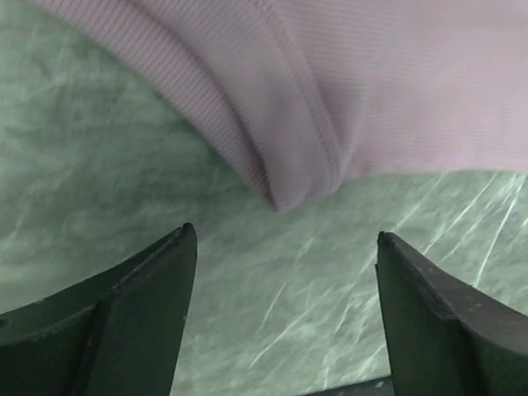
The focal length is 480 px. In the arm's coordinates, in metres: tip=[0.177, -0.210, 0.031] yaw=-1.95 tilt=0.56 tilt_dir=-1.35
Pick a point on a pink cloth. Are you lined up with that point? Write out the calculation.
Pink cloth: pixel (342, 33)
Where the gripper would land: (257, 202)
Offset right in the picture ≈ 0.030 m
Offset up in the picture ≈ 0.055 m
Picture right, in the arm's axes = (cos(yaw), sin(yaw)) = (cos(-1.95), sin(-1.95)) = (-0.370, -0.929)
Picture up, in the arm's axes = (-sin(yaw), cos(yaw)) = (0.929, -0.370)
Move = offset right * picture right + offset up * picture up = 0.030 * (-0.370, -0.929) + 0.055 * (0.929, -0.370) = (0.040, -0.048) m
New position = tip + move = (0.177, -0.210) + (0.040, -0.048) = (0.217, -0.258) m
Length of the move = sqrt(0.040^2 + (-0.048)^2) = 0.062 m
Lined up (within 0.02 m)? 0.062 >= 0.02, so no
